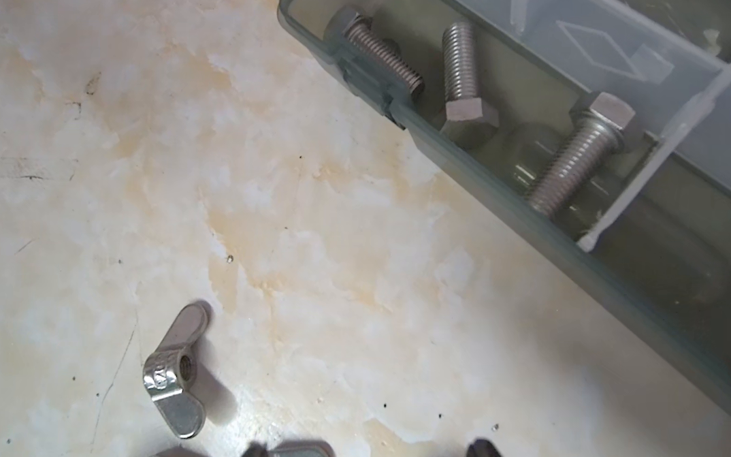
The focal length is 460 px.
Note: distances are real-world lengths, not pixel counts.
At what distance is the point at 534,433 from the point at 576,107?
0.119m

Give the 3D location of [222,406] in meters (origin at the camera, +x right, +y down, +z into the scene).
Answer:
(-0.066, 0.077, 0.217)

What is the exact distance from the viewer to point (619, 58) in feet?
0.513

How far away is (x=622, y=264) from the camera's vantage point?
7.03 inches

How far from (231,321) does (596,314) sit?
0.528 ft

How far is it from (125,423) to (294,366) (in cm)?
9.3

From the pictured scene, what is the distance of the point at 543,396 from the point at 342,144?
0.134 metres

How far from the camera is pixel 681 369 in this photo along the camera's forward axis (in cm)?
15.9

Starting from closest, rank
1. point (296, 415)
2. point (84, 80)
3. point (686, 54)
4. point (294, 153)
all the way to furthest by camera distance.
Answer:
point (686, 54) → point (296, 415) → point (294, 153) → point (84, 80)

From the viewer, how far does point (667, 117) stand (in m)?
0.159

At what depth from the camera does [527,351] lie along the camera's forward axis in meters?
0.185

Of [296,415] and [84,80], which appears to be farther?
[84,80]

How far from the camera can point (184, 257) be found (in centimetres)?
23.6

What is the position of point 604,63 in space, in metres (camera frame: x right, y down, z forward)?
(0.087, -0.057, 0.165)

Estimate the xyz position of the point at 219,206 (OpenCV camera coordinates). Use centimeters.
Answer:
(-7.5, -1.1, 23.5)

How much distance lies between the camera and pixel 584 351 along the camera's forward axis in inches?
7.05

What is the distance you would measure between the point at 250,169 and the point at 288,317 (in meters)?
0.073

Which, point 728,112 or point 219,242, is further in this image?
point 219,242

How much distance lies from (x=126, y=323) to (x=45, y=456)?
74 millimetres

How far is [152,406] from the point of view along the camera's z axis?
0.227 metres

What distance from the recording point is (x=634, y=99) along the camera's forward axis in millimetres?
166

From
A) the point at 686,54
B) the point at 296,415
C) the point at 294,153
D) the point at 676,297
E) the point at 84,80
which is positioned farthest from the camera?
the point at 84,80

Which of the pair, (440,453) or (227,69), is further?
(227,69)
